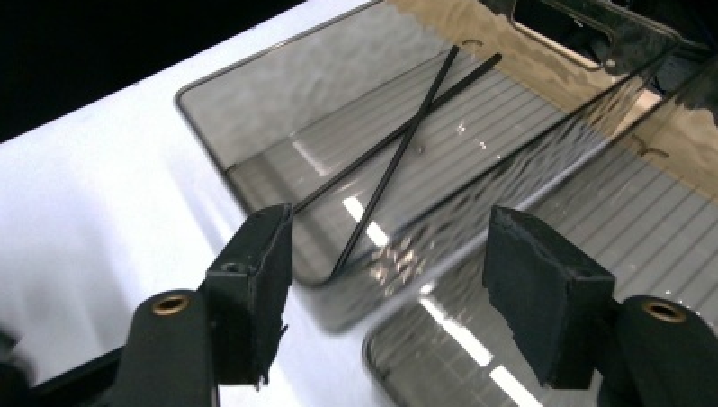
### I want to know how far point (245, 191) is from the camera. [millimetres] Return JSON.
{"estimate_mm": 279}

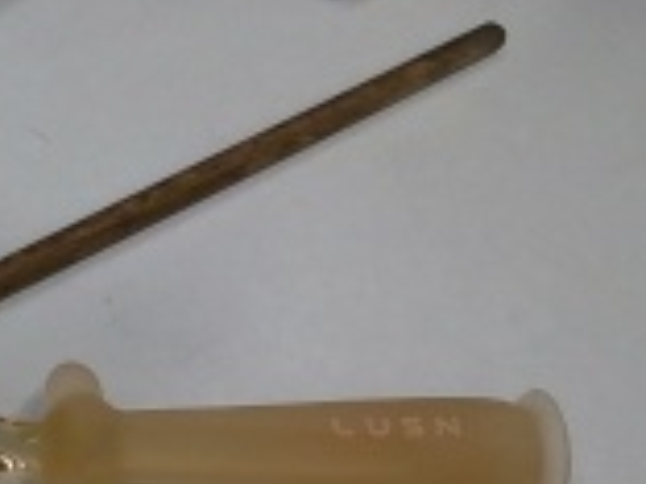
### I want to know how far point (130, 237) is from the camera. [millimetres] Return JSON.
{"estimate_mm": 172}

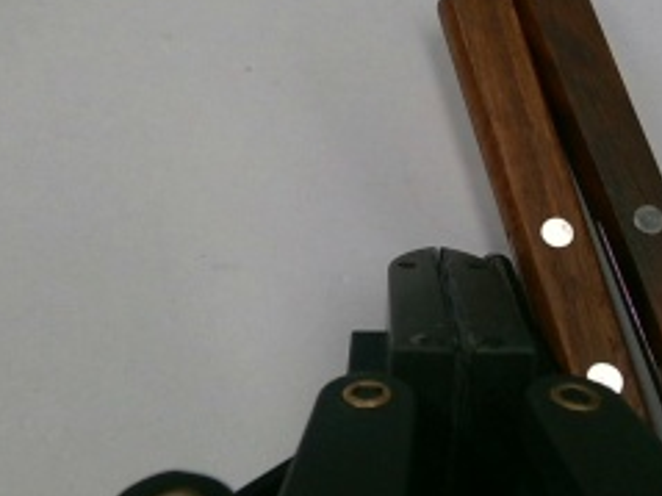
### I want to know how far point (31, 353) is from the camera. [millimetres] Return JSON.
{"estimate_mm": 115}

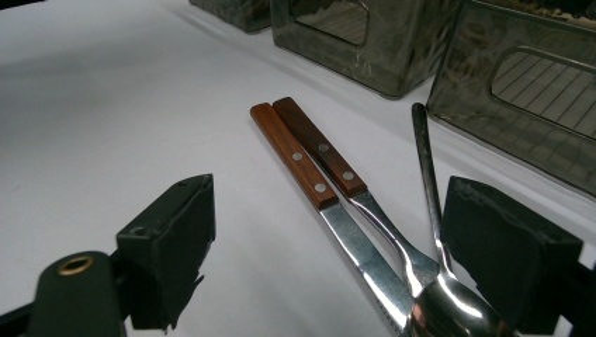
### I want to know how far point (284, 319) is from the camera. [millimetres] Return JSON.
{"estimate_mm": 127}

